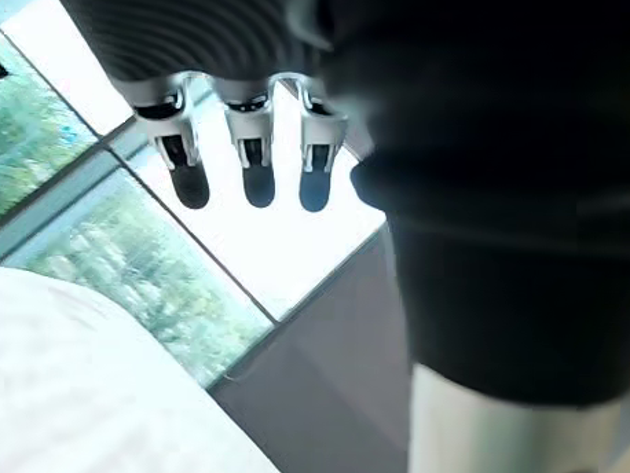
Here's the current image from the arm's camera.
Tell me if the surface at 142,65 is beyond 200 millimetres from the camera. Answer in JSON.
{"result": false}
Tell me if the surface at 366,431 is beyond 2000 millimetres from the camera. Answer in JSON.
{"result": false}
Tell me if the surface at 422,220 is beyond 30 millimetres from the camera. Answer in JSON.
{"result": true}
